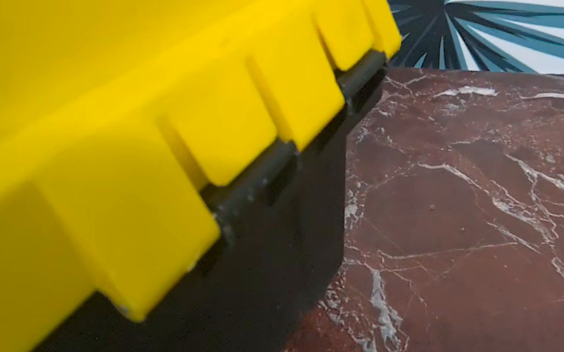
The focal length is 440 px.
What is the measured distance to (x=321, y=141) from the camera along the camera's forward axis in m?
0.128

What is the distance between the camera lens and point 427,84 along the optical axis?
15.44 inches

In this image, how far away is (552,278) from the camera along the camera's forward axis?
0.736ft

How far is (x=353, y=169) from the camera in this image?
31.4 cm

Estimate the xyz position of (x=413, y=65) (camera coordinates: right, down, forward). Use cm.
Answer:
(13.8, -10.7, 44.0)

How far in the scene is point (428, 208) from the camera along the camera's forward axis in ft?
0.905

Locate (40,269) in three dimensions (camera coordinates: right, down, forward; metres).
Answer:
(-0.037, 0.014, 0.076)

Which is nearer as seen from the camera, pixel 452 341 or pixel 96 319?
pixel 96 319

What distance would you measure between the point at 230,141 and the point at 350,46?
0.182 ft

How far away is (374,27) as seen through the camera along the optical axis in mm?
145

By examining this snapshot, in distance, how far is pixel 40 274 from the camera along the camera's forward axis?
0.249 ft

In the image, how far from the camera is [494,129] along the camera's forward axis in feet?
1.082

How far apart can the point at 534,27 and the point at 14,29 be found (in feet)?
1.427

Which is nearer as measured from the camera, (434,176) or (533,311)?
(533,311)

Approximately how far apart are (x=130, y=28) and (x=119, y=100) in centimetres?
1.4

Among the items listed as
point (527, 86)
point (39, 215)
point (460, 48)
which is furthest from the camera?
point (460, 48)

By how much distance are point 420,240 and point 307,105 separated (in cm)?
16.8

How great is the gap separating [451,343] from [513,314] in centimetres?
3.8

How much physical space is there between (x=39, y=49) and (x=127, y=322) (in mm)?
49

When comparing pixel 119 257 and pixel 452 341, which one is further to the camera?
pixel 452 341

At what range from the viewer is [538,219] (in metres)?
0.257

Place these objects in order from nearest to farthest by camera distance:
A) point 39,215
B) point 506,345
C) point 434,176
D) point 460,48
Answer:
point 39,215 → point 506,345 → point 434,176 → point 460,48

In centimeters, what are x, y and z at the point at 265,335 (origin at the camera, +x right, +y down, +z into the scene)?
(-0.5, 6.1, 18.2)
